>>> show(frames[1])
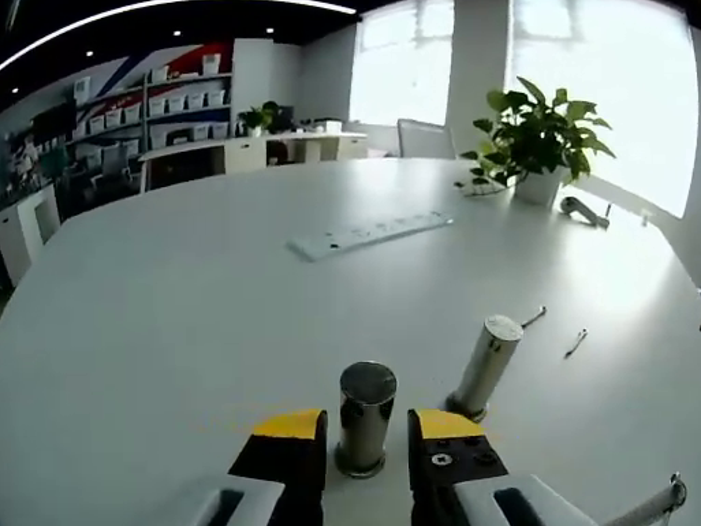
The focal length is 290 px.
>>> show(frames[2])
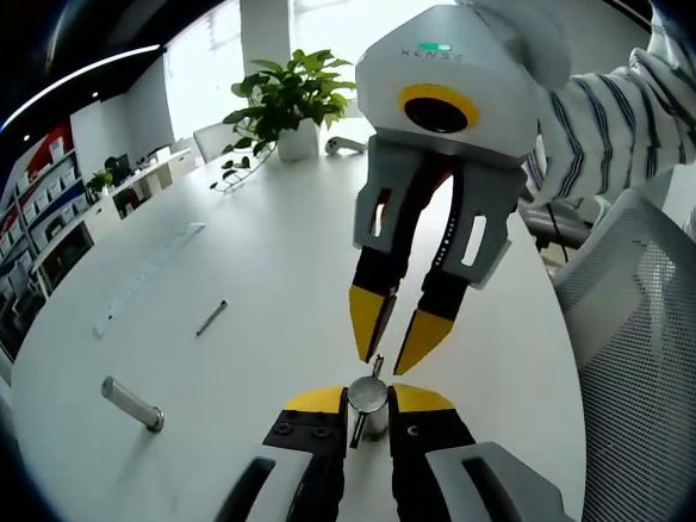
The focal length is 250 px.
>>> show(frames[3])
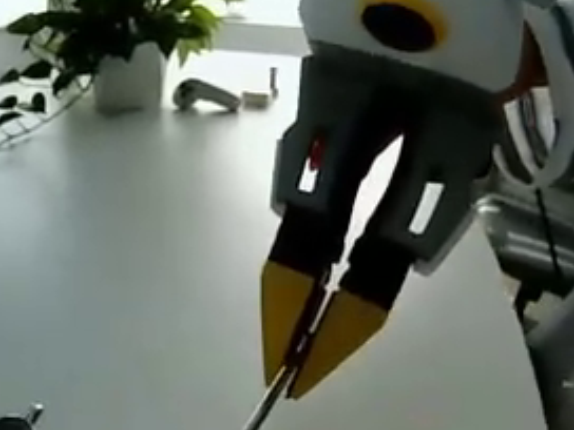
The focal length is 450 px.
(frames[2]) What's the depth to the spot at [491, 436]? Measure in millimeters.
The spot at [491, 436] sits about 124 mm away.

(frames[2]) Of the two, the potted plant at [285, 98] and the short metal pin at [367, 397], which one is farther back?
The potted plant is farther.

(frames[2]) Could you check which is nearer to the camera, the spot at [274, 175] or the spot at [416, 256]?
The spot at [416, 256] is closer.

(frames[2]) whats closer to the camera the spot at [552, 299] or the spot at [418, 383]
The spot at [418, 383], it seems.

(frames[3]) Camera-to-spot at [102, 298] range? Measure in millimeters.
Looks like 281 mm.

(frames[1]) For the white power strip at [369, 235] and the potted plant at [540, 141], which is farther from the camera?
The potted plant lies farther out.

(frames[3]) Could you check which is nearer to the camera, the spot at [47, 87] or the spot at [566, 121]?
It looks like the spot at [566, 121] is nearer.

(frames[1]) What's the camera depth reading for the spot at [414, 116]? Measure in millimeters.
I'd say 3061 mm.

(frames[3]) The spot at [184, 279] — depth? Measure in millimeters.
It's roughly 313 mm from the lens.

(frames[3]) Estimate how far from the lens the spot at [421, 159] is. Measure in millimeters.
Depth: 161 mm.

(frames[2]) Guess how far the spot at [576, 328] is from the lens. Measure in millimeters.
Approximately 186 mm.

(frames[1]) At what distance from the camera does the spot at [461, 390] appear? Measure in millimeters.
It's about 140 mm away.

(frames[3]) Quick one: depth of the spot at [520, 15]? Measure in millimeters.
122 mm or so.

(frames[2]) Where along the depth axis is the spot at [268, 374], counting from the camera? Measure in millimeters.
Approximately 187 mm.

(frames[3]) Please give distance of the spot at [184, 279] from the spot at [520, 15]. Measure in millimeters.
About 269 mm apart.

